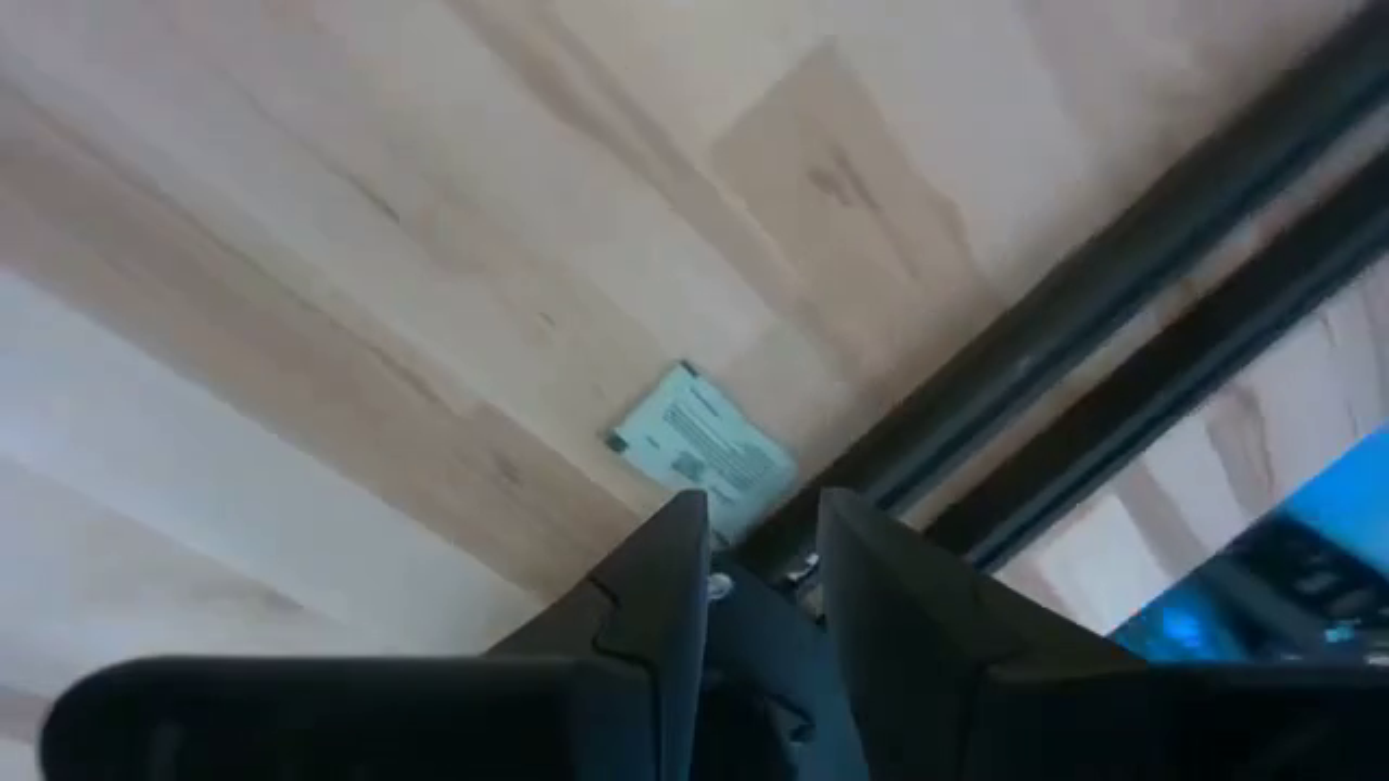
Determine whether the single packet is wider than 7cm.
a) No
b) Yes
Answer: a
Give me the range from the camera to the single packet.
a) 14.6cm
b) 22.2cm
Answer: b
